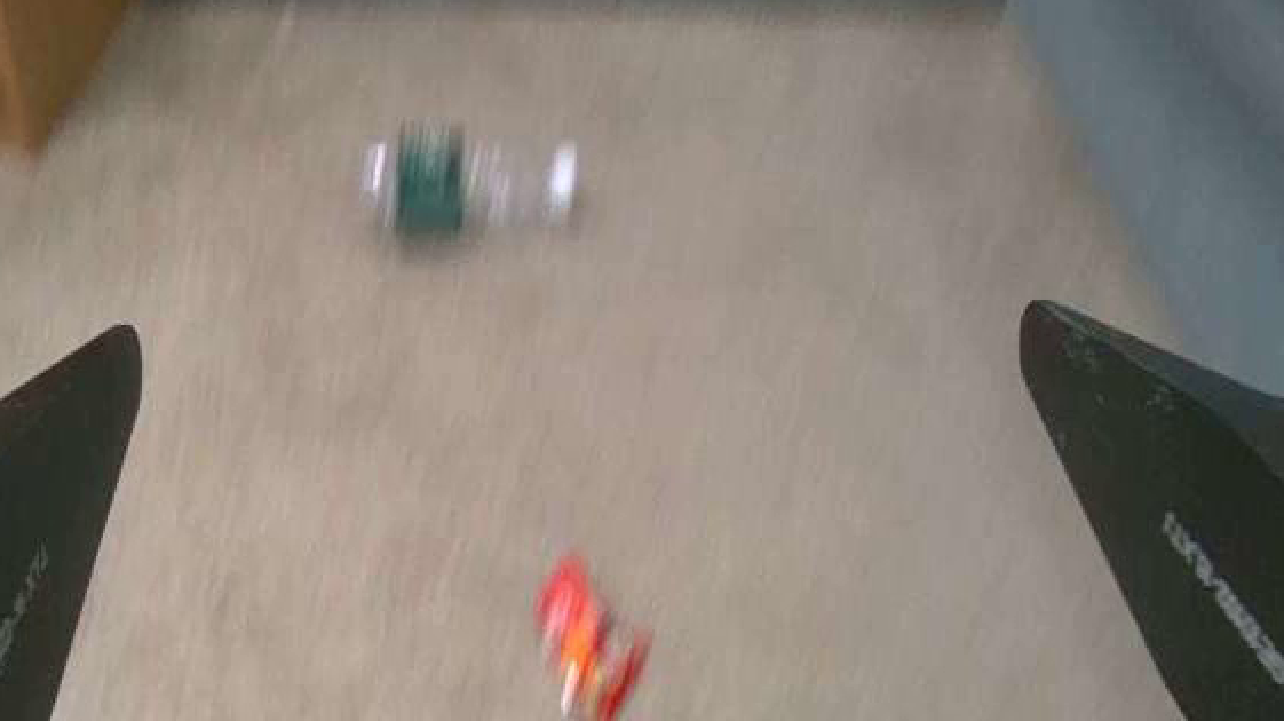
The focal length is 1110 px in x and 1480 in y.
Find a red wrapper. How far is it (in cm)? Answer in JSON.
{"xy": [589, 644], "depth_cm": 57.9}
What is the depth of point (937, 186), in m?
0.886
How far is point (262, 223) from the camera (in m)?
0.850
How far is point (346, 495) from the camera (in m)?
0.657
